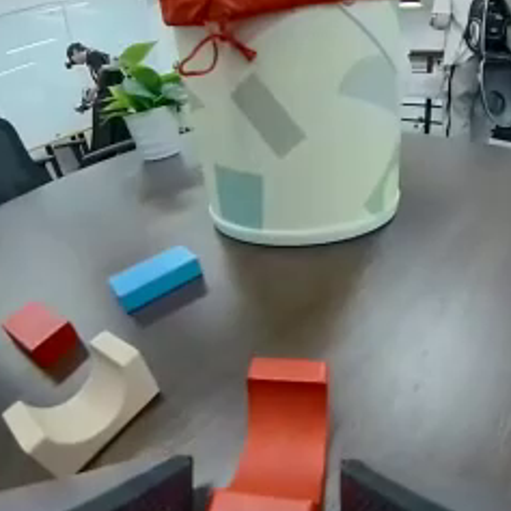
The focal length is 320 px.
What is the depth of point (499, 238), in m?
0.23
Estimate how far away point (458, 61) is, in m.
1.57
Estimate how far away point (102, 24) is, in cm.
309.7
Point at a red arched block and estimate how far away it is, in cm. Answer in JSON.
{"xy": [270, 505], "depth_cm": 10.1}
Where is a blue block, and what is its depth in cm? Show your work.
Position in the image: (175, 266)
Endpoints: (116, 296), (195, 257)
Apparent size = √((195 - 116)² + (296 - 257)²) = 88 px
True size ≈ 5.9 cm
Distance from the camera = focal length × true size / apparent size = 320 × 5.9 / 88 = 21.5 cm
